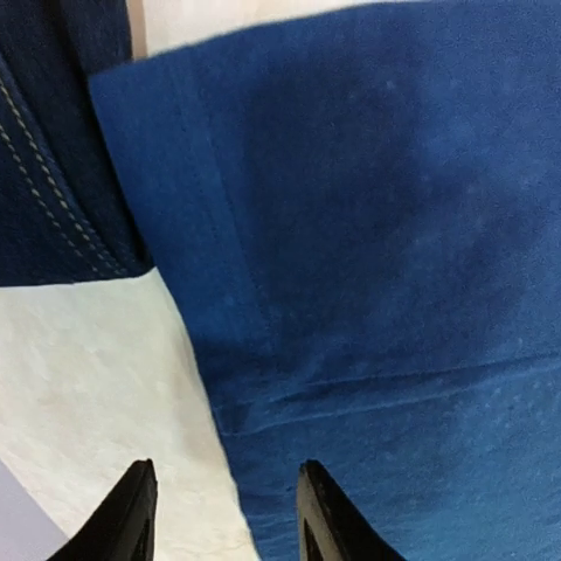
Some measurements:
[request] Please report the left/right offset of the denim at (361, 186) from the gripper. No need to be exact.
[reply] right: 0.04 meters
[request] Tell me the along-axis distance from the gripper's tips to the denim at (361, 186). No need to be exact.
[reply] 0.04 meters
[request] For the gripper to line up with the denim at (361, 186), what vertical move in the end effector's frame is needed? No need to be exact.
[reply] up: 0.07 meters
